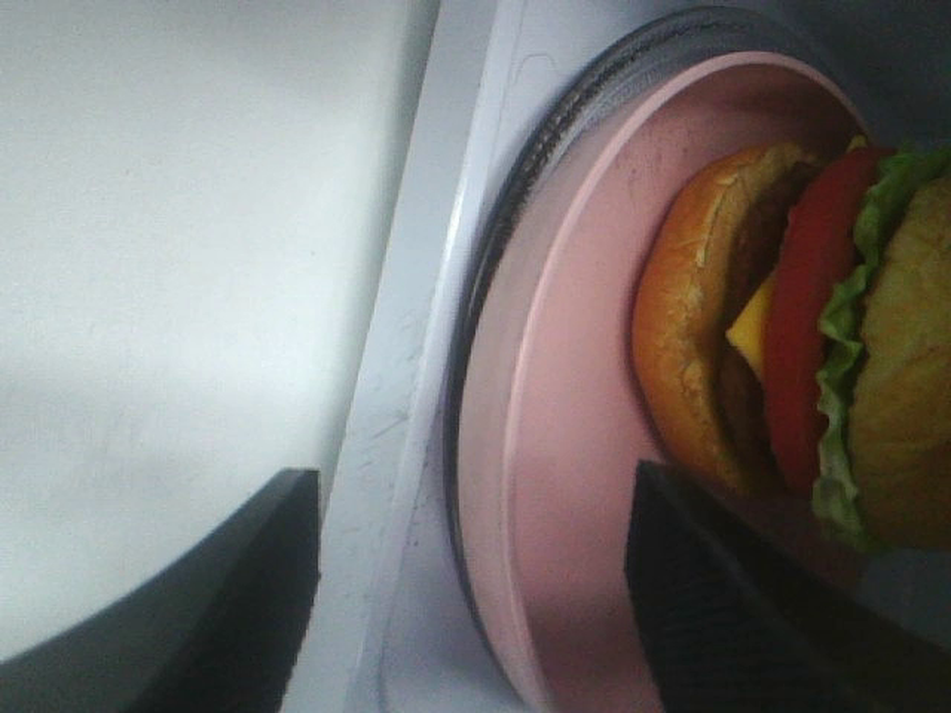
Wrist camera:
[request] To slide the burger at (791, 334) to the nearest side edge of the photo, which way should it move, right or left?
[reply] Right
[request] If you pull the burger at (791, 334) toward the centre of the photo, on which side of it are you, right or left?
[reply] Left
